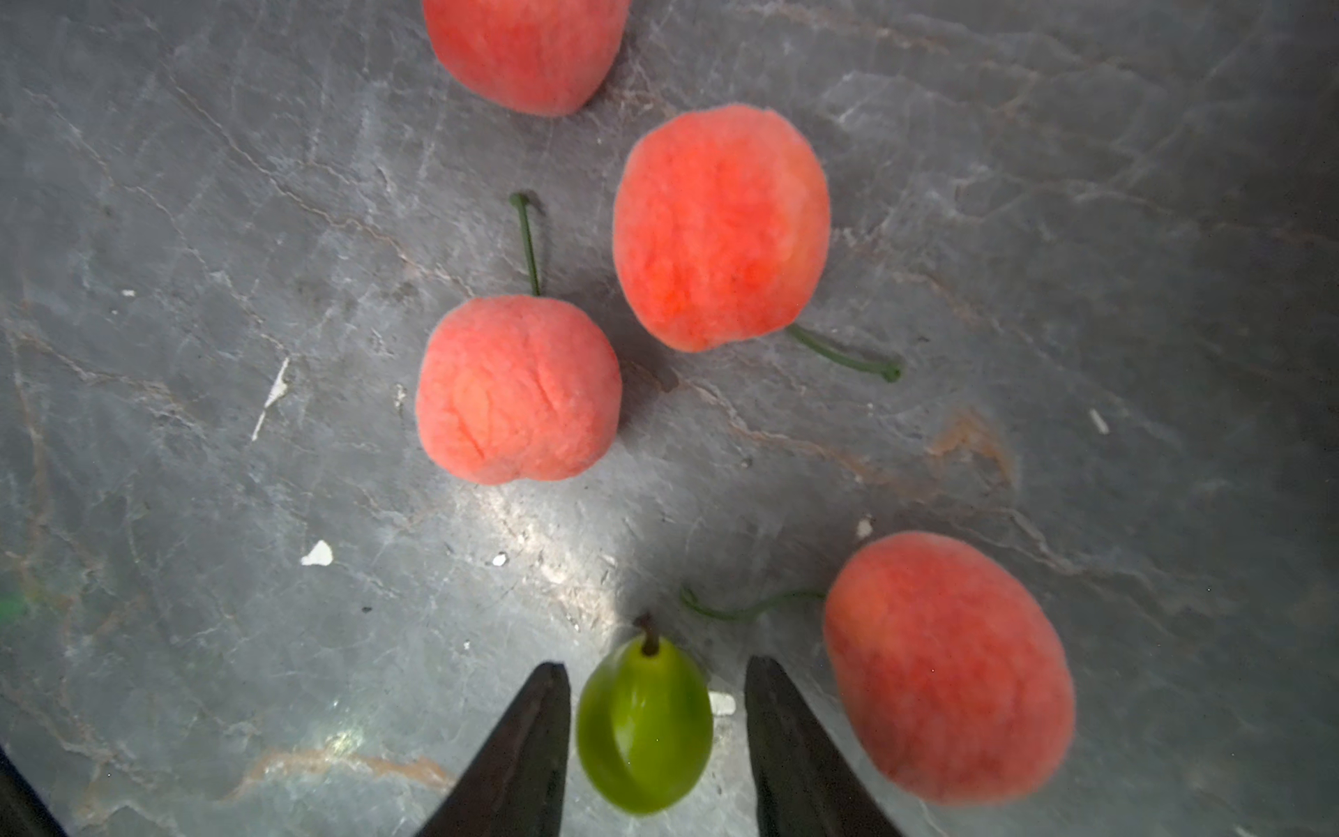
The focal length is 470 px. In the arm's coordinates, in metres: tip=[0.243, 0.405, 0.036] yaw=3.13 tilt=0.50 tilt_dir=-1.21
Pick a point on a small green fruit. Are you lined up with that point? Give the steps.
Small green fruit: pixel (644, 710)
Going straight down, the gripper lands at: (650, 680)
Gap right in the picture ≈ -0.001 m
Gap up in the picture ≈ -0.005 m
Picture right, in the arm's axes = (cos(yaw), sin(yaw)) = (cos(3.13), sin(3.13)) = (-1.000, 0.012)
Picture up, in the arm's axes = (-sin(yaw), cos(yaw)) = (-0.012, -1.000)
Move = gap right * picture right + gap up * picture up = -0.001 * (-1.000, 0.012) + (-0.005) * (-0.012, -1.000) = (0.001, 0.005) m
New position = tip + move = (0.243, 0.405) + (0.001, 0.005) = (0.244, 0.410) m
Length of the move = sqrt(0.001^2 + 0.005^2) = 0.005 m
Lined up (within 0.02 m)? 0.005 < 0.02, so yes
